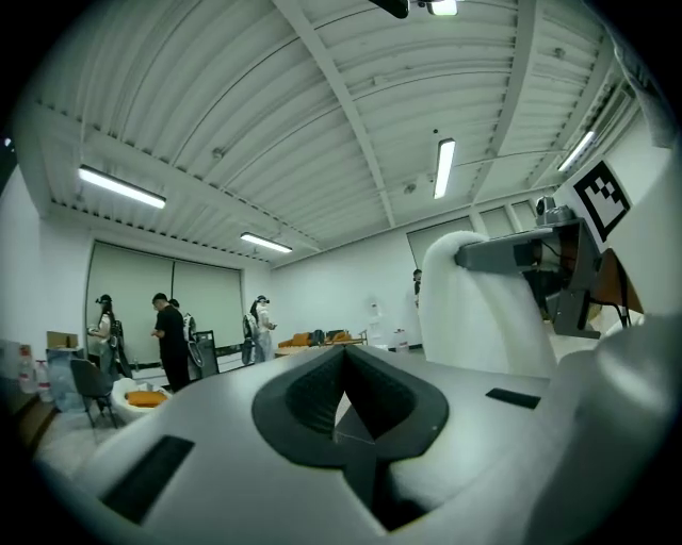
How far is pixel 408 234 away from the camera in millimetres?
3523

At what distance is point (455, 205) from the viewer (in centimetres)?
291.2

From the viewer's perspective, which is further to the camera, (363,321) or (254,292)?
(254,292)

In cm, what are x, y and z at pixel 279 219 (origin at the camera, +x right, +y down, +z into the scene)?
(-113.3, -89.6, 276.7)

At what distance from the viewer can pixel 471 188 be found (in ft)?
8.418

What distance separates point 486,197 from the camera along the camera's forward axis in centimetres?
264.8

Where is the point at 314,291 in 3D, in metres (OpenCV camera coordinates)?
(-0.714, 0.589, 4.194)

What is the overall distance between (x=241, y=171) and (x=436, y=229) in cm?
376.9

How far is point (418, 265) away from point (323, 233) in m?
2.243

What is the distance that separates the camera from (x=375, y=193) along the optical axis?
2.512 m

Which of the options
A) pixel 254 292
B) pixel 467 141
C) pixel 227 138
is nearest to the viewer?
pixel 227 138

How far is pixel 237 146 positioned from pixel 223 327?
12.310ft

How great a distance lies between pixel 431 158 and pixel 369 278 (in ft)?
8.654

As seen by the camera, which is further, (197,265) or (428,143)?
(197,265)

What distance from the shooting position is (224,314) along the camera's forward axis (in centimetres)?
334.7

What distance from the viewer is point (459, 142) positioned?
1.527m

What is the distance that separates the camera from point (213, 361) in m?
2.258

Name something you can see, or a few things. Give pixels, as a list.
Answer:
- towel (470, 309)
